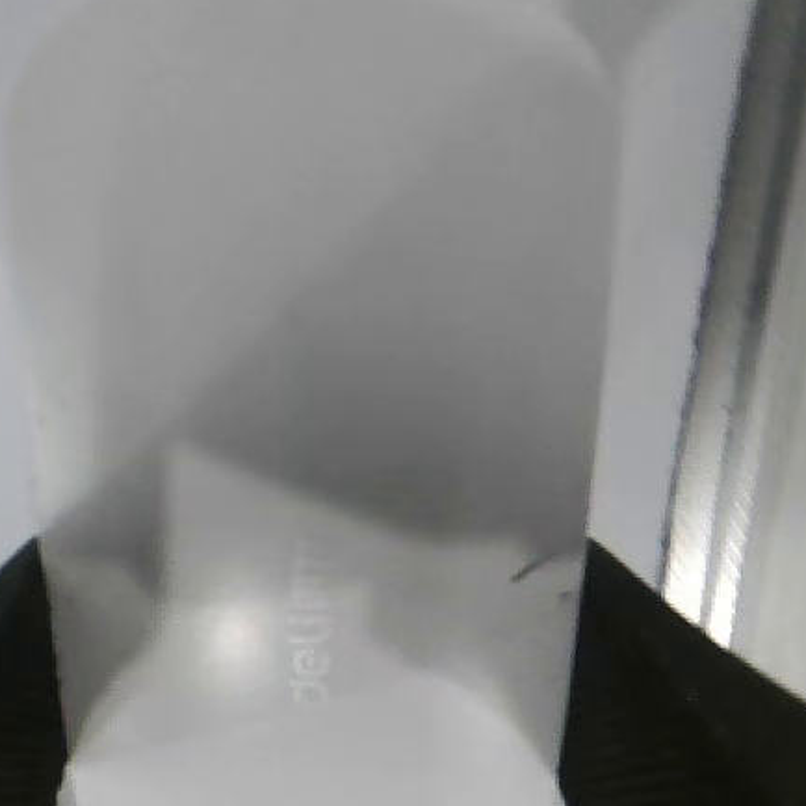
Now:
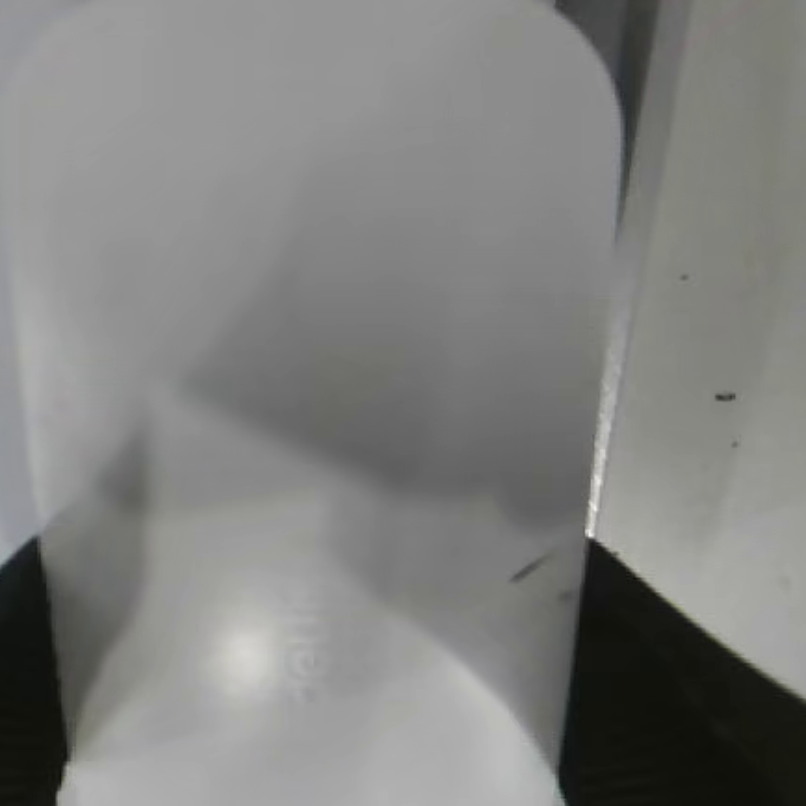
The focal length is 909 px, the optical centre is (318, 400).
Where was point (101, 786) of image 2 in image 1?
moved
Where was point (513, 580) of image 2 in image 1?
moved
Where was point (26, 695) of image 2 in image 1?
on the gripper
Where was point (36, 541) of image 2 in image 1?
on the gripper
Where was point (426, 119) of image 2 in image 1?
out of view
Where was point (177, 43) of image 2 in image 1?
out of view
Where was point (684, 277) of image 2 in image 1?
out of view
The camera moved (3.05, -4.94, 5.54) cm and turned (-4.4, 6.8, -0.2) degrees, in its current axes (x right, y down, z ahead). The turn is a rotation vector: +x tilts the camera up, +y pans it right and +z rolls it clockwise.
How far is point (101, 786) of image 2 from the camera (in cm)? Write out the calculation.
In image 1: it moved, so can't triangulate
Depth by eye ~ 11.6 cm
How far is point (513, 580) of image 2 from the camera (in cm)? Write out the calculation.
In image 1: it moved, so can't triangulate
Depth by eye ~ 10.5 cm
